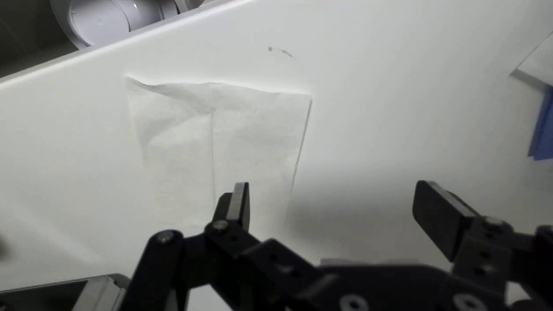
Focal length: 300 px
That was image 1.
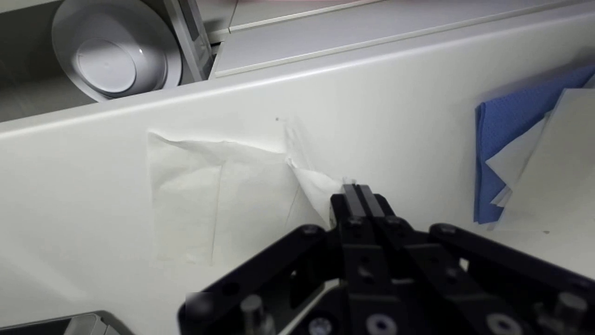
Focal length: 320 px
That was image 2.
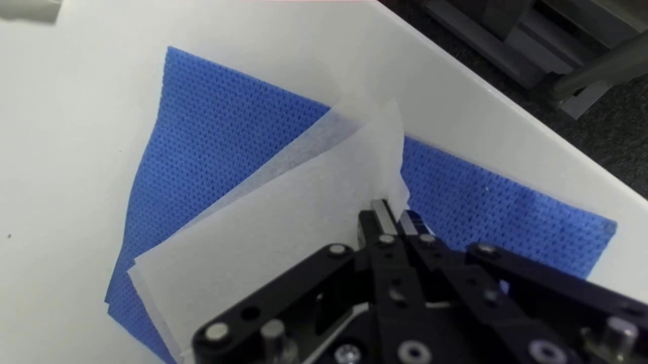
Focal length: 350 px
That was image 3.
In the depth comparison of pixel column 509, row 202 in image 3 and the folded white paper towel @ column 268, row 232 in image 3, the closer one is pixel column 509, row 202 in image 3.
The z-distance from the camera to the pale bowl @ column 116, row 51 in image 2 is 16 in.
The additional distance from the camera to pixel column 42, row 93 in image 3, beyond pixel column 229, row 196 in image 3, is 2 in.
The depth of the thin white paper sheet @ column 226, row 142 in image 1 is 11 in.
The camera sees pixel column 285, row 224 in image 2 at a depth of 15 in.
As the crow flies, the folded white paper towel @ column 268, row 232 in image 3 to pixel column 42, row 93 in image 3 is 8 in.
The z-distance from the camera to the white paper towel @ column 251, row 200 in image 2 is 14 in.
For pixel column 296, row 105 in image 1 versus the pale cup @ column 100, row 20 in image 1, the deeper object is the pale cup @ column 100, row 20 in image 1.
